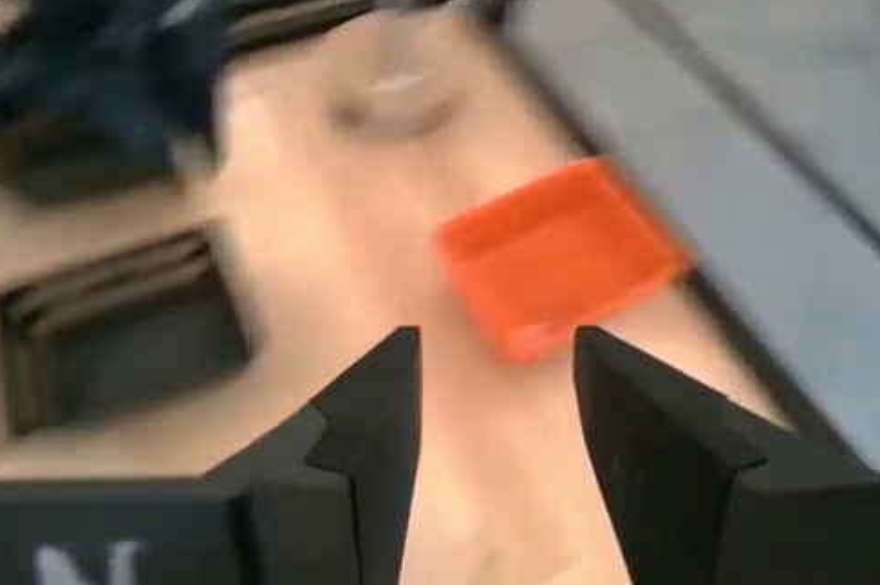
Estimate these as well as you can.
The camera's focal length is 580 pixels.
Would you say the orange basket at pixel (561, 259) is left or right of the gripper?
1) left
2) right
2)
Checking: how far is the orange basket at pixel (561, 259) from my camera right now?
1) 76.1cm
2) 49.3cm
2)
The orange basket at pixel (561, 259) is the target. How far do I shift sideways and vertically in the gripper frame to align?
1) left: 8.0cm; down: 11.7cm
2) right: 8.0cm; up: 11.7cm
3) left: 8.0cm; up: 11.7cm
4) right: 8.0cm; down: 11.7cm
4)
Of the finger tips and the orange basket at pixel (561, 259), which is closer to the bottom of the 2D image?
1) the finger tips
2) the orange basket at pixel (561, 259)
1)
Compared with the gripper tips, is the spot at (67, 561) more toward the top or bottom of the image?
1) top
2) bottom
2)
